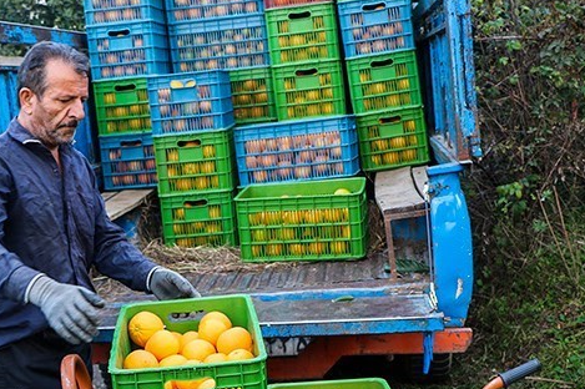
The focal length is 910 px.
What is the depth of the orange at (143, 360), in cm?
296.9
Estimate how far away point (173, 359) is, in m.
2.932
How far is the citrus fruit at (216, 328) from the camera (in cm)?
322.7
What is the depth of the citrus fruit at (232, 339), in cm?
312.1
